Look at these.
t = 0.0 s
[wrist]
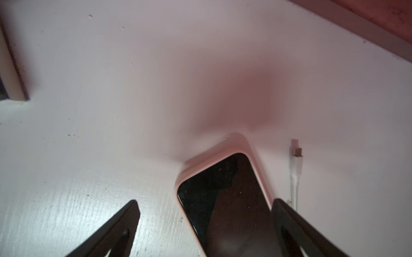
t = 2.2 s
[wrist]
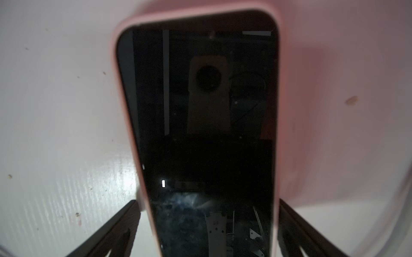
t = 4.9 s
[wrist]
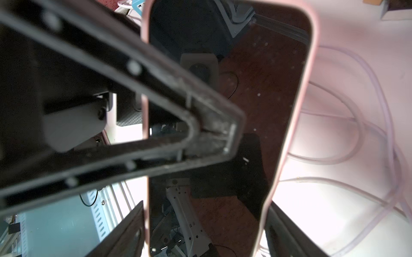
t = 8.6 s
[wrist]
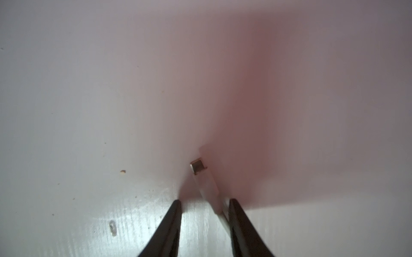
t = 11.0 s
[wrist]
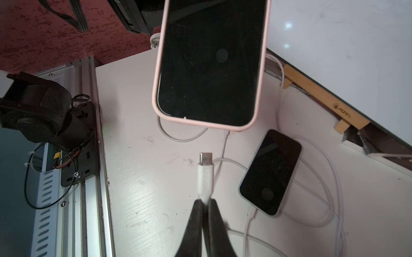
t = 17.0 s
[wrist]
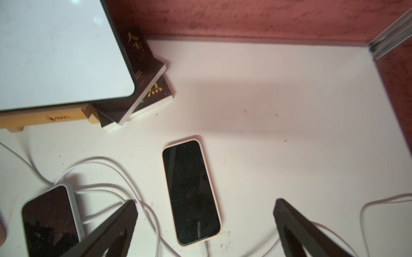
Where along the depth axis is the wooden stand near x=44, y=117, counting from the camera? ~24.1cm
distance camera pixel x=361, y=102 ~30.4cm
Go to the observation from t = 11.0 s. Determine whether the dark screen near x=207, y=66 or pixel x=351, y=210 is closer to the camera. the dark screen near x=207, y=66
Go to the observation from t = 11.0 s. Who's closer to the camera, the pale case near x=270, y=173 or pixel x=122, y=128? the pale case near x=270, y=173
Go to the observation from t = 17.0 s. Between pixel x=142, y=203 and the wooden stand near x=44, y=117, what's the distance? ~21.3cm
